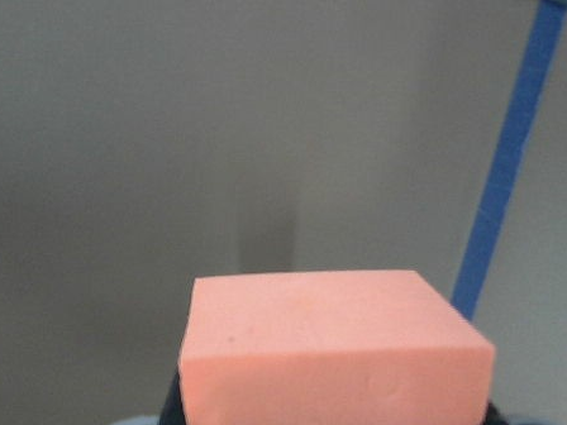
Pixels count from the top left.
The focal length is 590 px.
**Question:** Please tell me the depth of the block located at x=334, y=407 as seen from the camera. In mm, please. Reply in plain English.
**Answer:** The distance from the camera to the block located at x=334, y=407 is 113 mm.

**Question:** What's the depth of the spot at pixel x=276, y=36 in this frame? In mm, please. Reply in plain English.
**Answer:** The z-distance from the camera to the spot at pixel x=276, y=36 is 181 mm.

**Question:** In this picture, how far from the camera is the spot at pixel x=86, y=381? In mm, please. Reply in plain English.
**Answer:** The image puts the spot at pixel x=86, y=381 at a depth of 198 mm.

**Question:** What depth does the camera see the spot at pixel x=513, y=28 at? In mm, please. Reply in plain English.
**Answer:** Looking through the camera, the spot at pixel x=513, y=28 is about 189 mm away.

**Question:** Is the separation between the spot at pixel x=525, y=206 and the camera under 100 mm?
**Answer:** no

